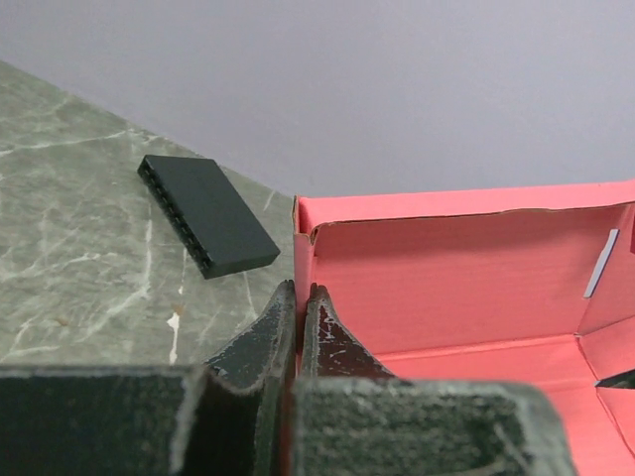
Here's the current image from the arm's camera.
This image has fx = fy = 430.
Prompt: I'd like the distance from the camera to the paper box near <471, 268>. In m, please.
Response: Roughly 0.161m.

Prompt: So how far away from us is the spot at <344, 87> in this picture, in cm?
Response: Roughly 56.7cm from the viewpoint.

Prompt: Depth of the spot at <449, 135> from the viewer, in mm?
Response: 637mm.

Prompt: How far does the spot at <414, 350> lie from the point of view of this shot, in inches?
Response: Maybe 7.1in.

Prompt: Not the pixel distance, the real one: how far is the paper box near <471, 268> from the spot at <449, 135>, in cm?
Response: Close to 52.3cm.

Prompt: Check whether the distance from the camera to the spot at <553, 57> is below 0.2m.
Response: no

